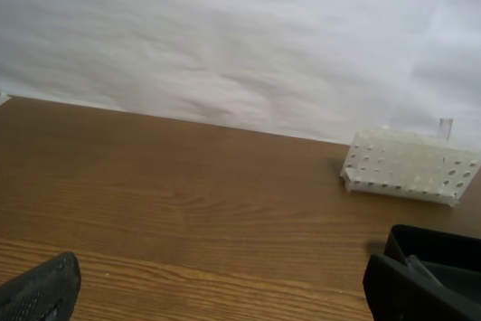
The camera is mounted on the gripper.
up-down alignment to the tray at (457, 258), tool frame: Down by 17.9 centimeters.
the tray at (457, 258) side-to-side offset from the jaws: Right by 26.8 centimeters.
